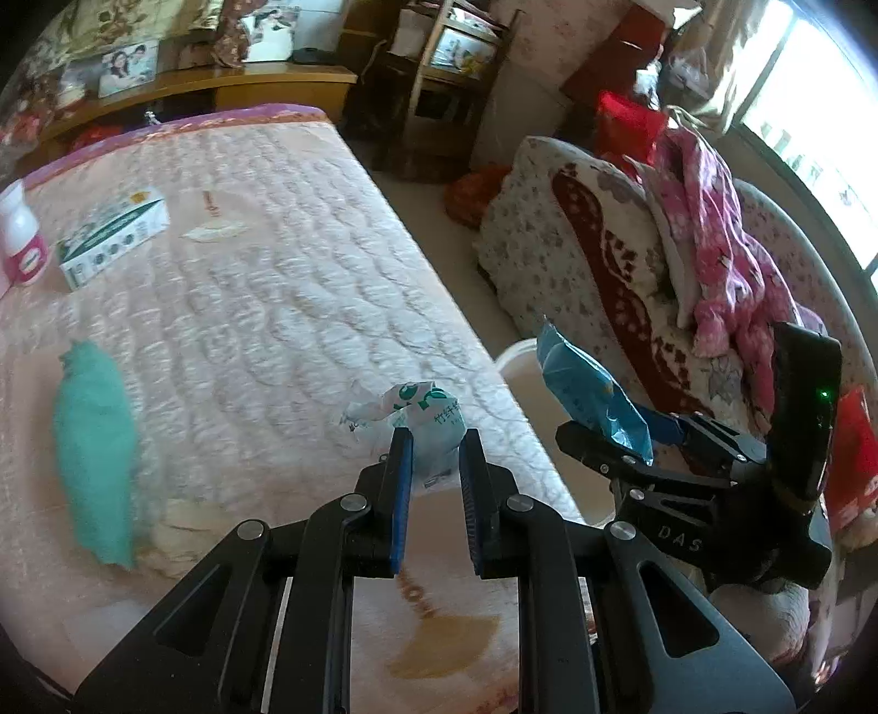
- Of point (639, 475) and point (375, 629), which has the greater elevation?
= point (639, 475)
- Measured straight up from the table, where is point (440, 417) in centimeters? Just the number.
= 8.9
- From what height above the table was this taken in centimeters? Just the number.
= 20.2
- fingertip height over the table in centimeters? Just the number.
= 8.2
